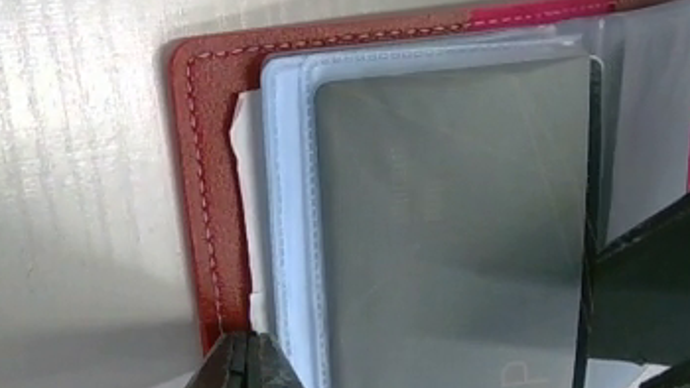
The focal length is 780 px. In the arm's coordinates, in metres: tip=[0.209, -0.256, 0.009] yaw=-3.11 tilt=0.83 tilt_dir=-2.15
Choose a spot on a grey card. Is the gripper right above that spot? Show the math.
Grey card: at (454, 170)
Where the gripper would land: (231, 343)
Gap right in the image ≈ 0.032 m
Gap up in the image ≈ 0.034 m
Image right, in the arm's axes = (cos(yaw), sin(yaw)) = (cos(-3.11), sin(-3.11)) = (-1.000, -0.032)
Image up, in the arm's axes = (-sin(yaw), cos(yaw)) = (0.032, -1.000)
Move = gap right * image right + gap up * image up = 0.032 * (-1.000, -0.032) + 0.034 * (0.032, -1.000) = (-0.031, -0.035) m
Goal = tip + move = (0.209, -0.256) + (-0.031, -0.035) = (0.178, -0.291) m
Distance to move = sqrt((-0.031)^2 + (-0.035)^2) = 0.047 m
Lined up (within 0.02 m)? 0.047 >= 0.02, so no
